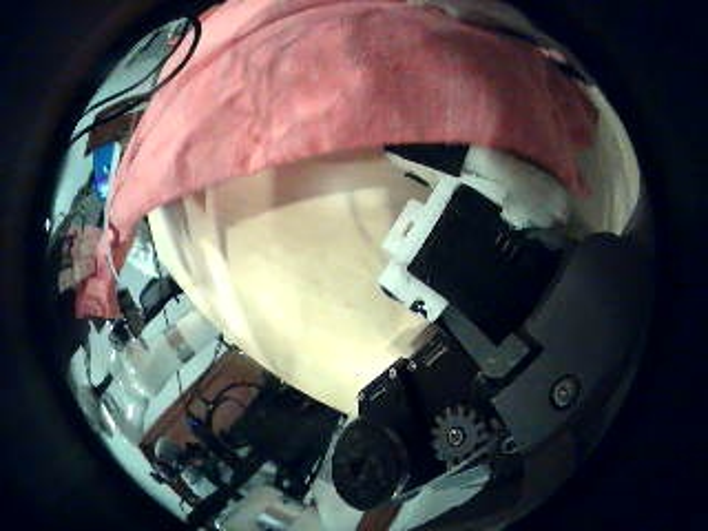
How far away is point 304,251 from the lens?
0.288 ft

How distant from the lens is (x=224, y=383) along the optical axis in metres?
1.018

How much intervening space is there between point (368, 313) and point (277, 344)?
127mm

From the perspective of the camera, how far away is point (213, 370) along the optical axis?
41.33 inches

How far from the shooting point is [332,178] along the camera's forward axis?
65 mm

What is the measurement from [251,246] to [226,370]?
68.75 inches

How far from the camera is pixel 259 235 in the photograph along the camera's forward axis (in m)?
0.098

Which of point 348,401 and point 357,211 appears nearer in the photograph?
point 357,211

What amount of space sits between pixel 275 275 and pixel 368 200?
8.0 cm

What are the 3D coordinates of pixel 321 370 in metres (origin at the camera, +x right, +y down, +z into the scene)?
(-0.026, 0.108, 0.145)

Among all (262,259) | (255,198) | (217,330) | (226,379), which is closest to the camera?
(255,198)

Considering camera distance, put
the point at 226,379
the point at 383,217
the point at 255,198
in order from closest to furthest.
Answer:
the point at 383,217
the point at 255,198
the point at 226,379

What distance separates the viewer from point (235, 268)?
0.129 meters

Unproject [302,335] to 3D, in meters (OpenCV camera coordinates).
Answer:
(-0.038, 0.061, 0.128)

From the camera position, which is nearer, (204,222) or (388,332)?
(388,332)

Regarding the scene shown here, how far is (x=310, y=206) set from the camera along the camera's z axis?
7.5cm

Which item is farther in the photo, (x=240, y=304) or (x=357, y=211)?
(x=240, y=304)

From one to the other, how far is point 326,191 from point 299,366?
0.181 m

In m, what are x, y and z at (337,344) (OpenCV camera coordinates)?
(-0.008, 0.060, 0.114)

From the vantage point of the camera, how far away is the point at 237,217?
0.328ft

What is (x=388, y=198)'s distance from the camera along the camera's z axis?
0.060 m

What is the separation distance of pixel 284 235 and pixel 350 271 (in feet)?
0.138

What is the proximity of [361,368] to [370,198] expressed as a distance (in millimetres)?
121
